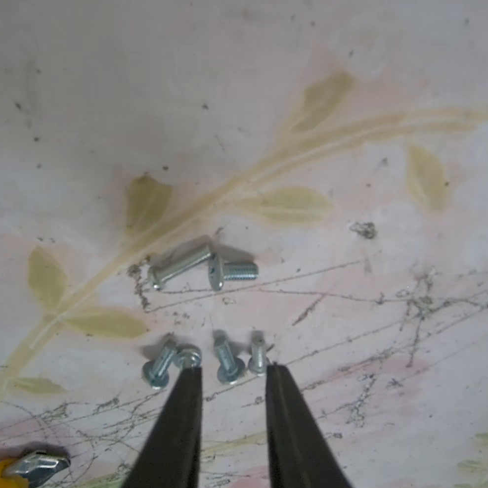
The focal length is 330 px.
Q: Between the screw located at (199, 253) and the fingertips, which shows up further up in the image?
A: the screw located at (199, 253)
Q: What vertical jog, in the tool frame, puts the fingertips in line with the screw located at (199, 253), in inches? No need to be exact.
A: up: 1in
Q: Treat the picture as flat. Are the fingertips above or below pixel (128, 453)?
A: above
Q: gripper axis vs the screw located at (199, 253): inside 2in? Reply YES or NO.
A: YES
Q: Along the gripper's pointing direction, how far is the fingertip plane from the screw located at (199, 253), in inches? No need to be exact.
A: 1in
